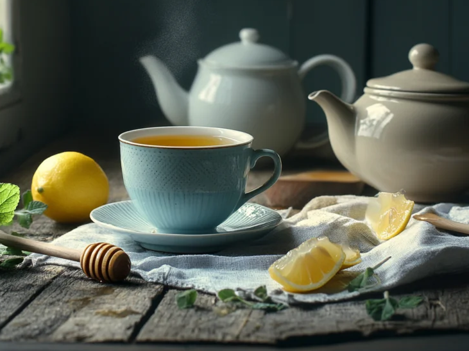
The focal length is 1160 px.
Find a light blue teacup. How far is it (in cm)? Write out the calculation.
Location: (190, 177)
Edge pixels: (123, 179), (280, 173)
Size in the image = √((280 - 123)² + (179 - 173)²) = 157 px
Actual size ≈ 11.7 cm
Distance = focal length × actual size / size in the image = 1160 × 11.7 / 157 = 86.4 cm
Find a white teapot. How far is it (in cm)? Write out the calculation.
Location: (246, 91)
Edge pixels: (155, 87), (353, 97)
Size in the image = √((353 - 155)² + (97 - 87)²) = 198 px
Actual size ≈ 21.5 cm
Distance = focal length × actual size / size in the image = 1160 × 21.5 / 198 = 126.0 cm
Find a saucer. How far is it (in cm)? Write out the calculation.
Location: (188, 243)
Edge pixels: (90, 218), (277, 225)
Size in the image = √((277 - 90)² + (225 - 218)²) = 187 px
Actual size ≈ 14.3 cm
Distance = focal length × actual size / size in the image = 1160 × 14.3 / 187 = 88.7 cm
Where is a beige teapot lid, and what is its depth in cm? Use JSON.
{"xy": [422, 76], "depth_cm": 105.4}
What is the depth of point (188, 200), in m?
0.86
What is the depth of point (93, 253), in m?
0.82
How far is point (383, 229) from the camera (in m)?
0.91
